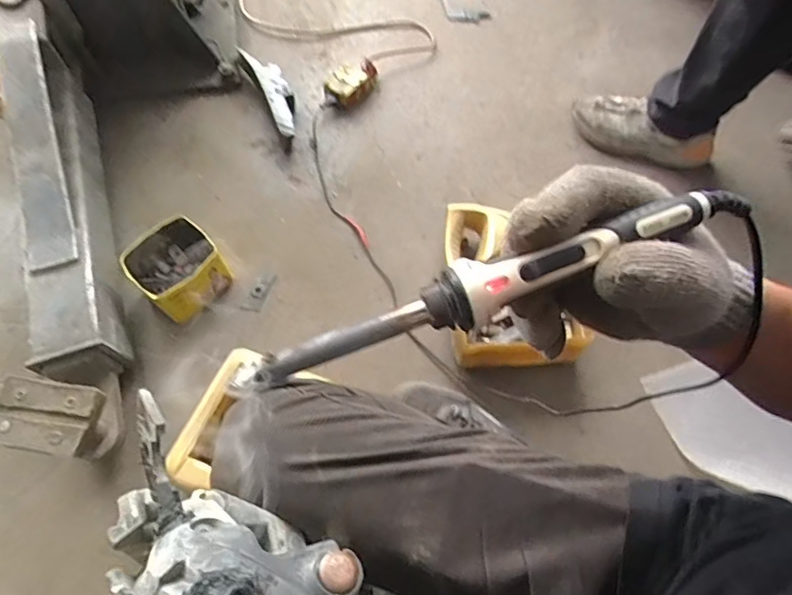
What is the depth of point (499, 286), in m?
0.21
